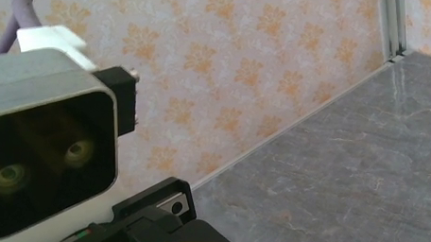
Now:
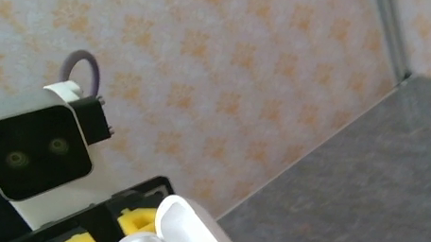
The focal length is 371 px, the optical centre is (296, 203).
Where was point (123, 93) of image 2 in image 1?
hidden
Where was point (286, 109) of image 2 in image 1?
[267, 73]
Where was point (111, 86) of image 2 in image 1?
[47, 18]
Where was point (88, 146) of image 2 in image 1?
moved
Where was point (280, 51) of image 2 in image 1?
[265, 3]
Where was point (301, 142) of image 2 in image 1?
[279, 113]
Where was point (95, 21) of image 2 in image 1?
out of view
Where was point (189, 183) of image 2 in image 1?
[146, 152]
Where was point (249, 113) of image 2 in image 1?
[223, 74]
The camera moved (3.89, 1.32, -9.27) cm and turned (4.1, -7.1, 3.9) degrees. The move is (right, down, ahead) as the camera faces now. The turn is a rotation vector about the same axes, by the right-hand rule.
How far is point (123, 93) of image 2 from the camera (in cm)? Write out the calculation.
Same point in image 1: hidden, so can't triangulate
Estimated depth ≈ 63.8 cm
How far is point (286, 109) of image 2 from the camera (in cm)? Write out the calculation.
Same point in image 1: (267, 73)
Lens distortion: small
Corrected for the turn = (267, 73) rotated by (-4.1, 7.1, -3.9) degrees = (305, 103)
Disparity in x = 305 − 286 = 19 px
Pixels from centre = 305 − 296 = 9 px
Depth = (focal length × move right − pixels from centre × move ahead) ÷ disparity = (371 × 3.89 − 9 × (-9.27)) ÷ 19 = (1443.19 − (-83.43)) ÷ 19 = 1526.62 ÷ 19 = 80.3 cm
